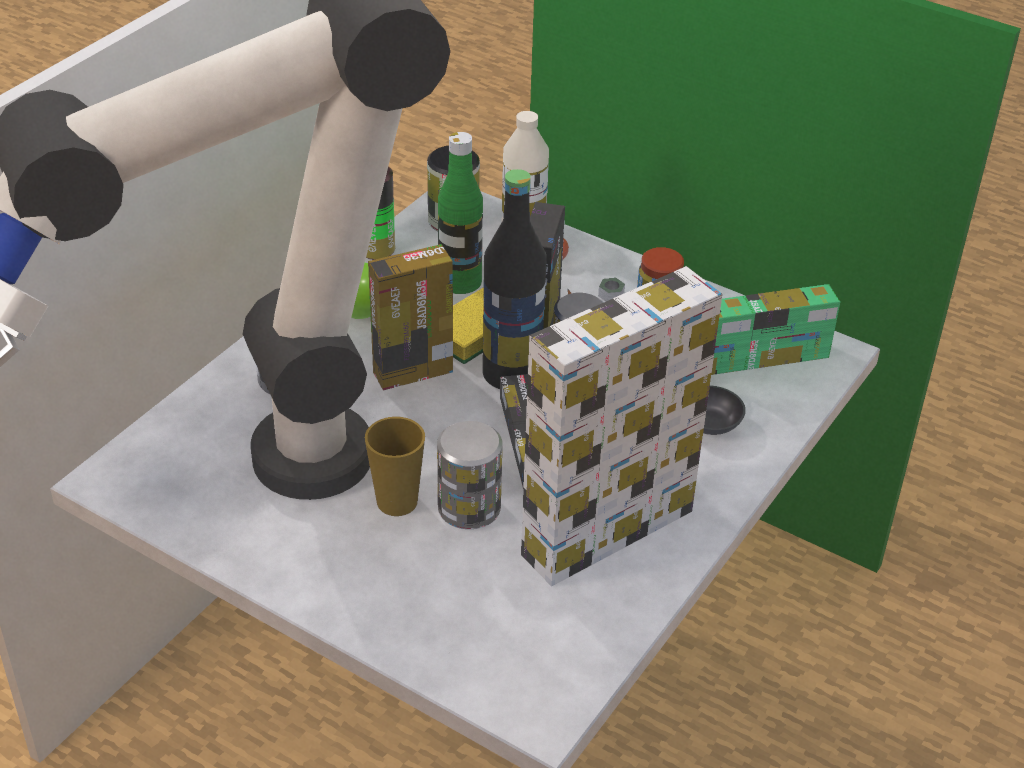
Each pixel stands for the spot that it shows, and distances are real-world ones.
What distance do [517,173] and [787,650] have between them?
3.530 ft

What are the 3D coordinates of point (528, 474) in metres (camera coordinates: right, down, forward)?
(0.018, 0.098, 1.709)

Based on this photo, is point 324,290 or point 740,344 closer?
point 324,290

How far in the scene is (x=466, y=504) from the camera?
179.9 cm

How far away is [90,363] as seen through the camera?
6.921ft

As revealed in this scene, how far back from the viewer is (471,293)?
2.17 metres

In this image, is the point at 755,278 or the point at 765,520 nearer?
the point at 755,278

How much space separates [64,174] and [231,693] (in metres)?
1.13

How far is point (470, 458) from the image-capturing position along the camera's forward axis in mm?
1762

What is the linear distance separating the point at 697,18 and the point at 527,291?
60.8 cm

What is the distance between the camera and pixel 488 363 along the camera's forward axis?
2006mm

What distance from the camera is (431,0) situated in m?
4.21

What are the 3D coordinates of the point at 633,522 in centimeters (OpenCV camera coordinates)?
(13.8, 15.7, 179.5)

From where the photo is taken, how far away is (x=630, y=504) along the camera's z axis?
1770 mm

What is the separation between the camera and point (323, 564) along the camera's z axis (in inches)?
70.28

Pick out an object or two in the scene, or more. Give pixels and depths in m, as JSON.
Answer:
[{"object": "bottle", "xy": [512, 285], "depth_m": 1.905}]

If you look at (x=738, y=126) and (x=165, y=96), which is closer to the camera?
(x=165, y=96)

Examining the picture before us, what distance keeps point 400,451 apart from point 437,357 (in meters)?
0.20
